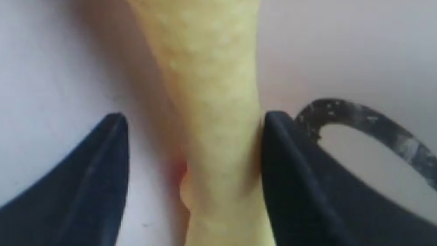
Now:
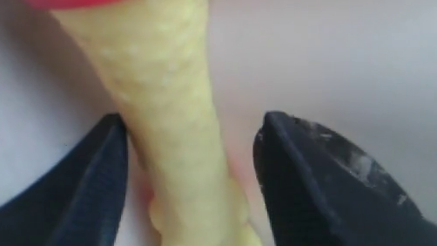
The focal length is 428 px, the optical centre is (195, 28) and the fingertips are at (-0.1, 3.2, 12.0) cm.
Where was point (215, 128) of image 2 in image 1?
[255, 108]
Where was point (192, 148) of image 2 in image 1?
[232, 125]
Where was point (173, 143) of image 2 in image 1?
[214, 118]
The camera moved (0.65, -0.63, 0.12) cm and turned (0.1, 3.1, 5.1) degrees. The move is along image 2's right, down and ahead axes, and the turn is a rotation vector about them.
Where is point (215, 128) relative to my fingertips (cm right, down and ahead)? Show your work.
In image 1: (255, 108)
Lens distortion: small
With the camera's turn undone = (255, 108) rotated by (-0.1, -3.1, -5.1) degrees = (238, 104)
Parallax in y = 104 - 128 = -24 px
Pixels from centre = 104 - 28 = 76 px
Depth = (focal length × move down - pixels from centre × move ahead) / parallax = (428 × (-0.63) - 76 × 0.12) / (-24) = (-269.64 - 9.12) / (-24) = -278.76 / (-24) = 11.6 cm
Right of the camera = (x - centre x) × depth / focal length = (215 - 195) × 11.6 / 428 = 0.5 cm
Down from the camera = (y - centre y) × depth / focal length = (128 - 28) × 11.6 / 428 = 2.7 cm
Offset = (right, down, depth) - fingertips = (0.5, 2.7, 11.6) - (-0.1, 3.2, 12.0) = (0.6, -0.5, -0.4) cm
If I closed now, would that point be between the fingertips? yes
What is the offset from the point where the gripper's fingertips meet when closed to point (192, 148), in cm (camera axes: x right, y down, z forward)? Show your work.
In image 1: (232, 125)
Lens distortion: small
With the camera's turn undone = (232, 125) rotated by (-0.1, -3.1, -5.1) degrees = (217, 123)
Parallax in x = 217 - 192 = 25 px
Pixels from centre = 217 - 195 = 22 px
Depth = (focal length × move right - pixels from centre × move ahead) / parallax = (428 × 0.65 - 22 × 0.12) / 25 = (278.2 - 2.64) / 25 = 275.56 / 25 = 11.0 cm
Right of the camera = (x - centre x) × depth / focal length = (192 - 195) × 11.0 / 428 = -0.1 cm
Down from the camera = (y - centre y) × depth / focal length = (148 - 28) × 11.0 / 428 = 3.1 cm
Offset = (right, down, depth) - fingertips = (-0.1, 3.1, 11.0) - (-0.1, 3.2, 12.0) = (0.0, -0.1, -1.0) cm
If I closed now, would that point be between the fingertips? yes
